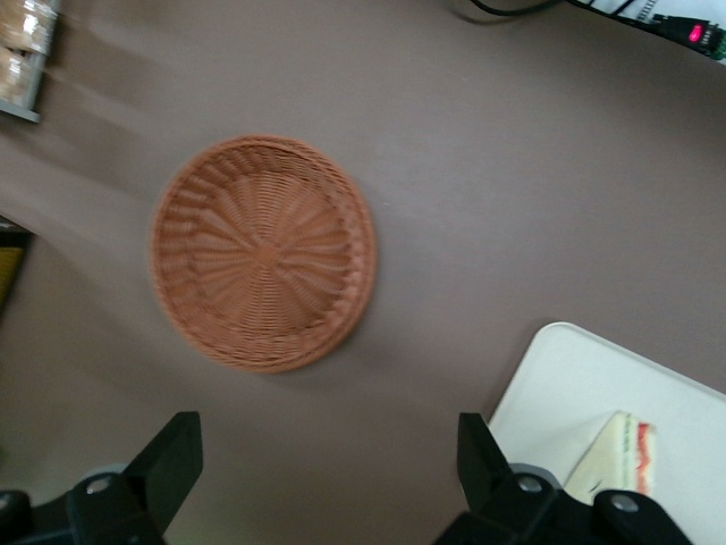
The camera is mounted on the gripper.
Depth estimate for the reddish-brown wicker basket at <262, 251>, please. Reply in plain English.
Somewhere near 23 inches.
Taking point <166, 494> as the reference, how far behind it is point <315, 466> in depth? Reply in plain English.
Point <315, 466> is farther by 19 inches.
How far is the tray at <568, 380> from where the picture was taken? Reply in plain English.
It's 22 inches away.
Please give distance of the tray at <568, 380> from the sandwich at <625, 453>. Reply in plain English.
roughly 4 inches
